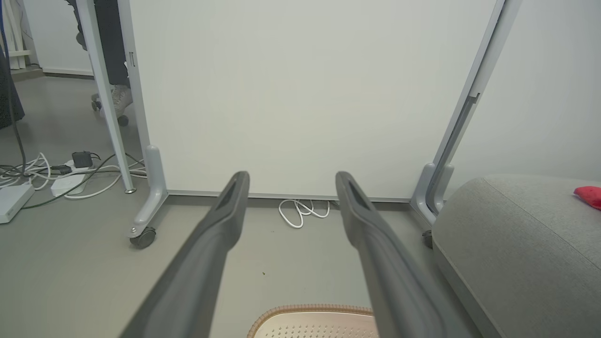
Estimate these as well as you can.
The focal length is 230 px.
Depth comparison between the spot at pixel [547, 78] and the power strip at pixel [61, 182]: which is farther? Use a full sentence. Of the spot at pixel [547, 78] and the power strip at pixel [61, 182], the camera is farther from the power strip at pixel [61, 182].
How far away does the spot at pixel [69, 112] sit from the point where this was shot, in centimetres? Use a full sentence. From where the picture was taken, the spot at pixel [69, 112] is about 154.5 centimetres away.
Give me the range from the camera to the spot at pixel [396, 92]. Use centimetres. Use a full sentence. Relative to the camera, the spot at pixel [396, 92] sits at a depth of 69.0 centimetres.
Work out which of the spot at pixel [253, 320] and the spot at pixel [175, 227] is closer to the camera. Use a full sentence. Of the spot at pixel [253, 320] and the spot at pixel [175, 227], the lower depth value goes to the spot at pixel [253, 320].
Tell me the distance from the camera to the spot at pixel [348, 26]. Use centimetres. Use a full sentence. The spot at pixel [348, 26] has a depth from the camera of 59.6 centimetres.
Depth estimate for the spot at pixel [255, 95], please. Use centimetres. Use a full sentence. The camera sees the spot at pixel [255, 95] at a depth of 66.0 centimetres.
